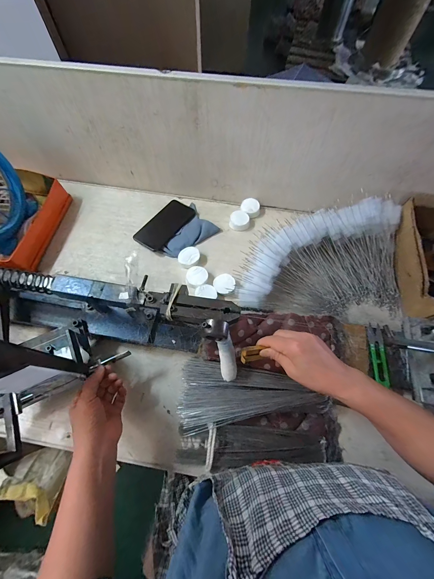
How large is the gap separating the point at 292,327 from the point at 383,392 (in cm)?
16.5

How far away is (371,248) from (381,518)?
482 mm

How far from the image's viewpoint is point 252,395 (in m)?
0.413

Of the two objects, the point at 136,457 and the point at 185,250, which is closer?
the point at 136,457

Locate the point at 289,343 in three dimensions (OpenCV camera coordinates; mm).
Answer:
(101, 76, 327)

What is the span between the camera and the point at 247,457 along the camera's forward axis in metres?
0.393

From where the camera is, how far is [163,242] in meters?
0.575

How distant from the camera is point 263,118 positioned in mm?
454

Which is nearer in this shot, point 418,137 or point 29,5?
point 418,137

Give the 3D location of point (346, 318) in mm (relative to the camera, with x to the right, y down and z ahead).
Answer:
(282, 62, 513)

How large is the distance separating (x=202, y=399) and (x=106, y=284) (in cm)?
25.7

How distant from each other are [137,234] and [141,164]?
0.588 feet

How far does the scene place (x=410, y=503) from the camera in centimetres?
22.5

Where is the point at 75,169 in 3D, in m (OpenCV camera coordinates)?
(-0.387, -0.327, 0.641)

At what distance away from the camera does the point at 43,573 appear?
0.246 meters

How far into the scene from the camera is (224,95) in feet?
1.408

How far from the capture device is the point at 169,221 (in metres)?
0.600

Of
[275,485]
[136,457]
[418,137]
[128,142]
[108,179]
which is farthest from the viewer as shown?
[108,179]

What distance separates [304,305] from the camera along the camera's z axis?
0.511 metres

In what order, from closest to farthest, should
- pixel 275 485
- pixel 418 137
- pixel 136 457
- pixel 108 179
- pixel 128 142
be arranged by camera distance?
1. pixel 275 485
2. pixel 136 457
3. pixel 418 137
4. pixel 128 142
5. pixel 108 179

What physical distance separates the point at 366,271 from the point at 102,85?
2.168 ft

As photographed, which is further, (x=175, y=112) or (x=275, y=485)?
(x=175, y=112)

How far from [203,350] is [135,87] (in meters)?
0.510
